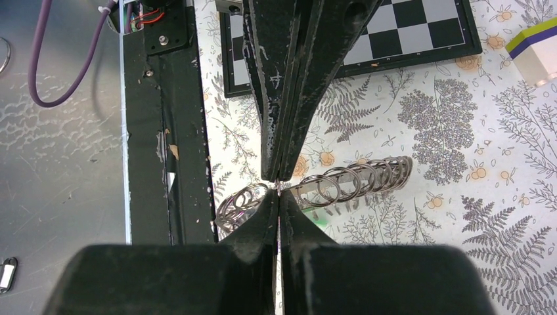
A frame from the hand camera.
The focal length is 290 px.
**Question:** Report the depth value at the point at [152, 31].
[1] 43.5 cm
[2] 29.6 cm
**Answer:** 1

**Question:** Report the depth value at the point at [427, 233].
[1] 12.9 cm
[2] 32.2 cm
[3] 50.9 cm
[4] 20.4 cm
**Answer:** 2

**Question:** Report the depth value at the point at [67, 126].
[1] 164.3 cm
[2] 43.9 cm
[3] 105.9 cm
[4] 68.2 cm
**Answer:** 2

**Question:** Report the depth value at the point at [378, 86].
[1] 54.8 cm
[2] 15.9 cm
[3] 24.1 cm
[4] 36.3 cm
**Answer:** 4

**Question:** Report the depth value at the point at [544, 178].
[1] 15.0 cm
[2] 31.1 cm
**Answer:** 2

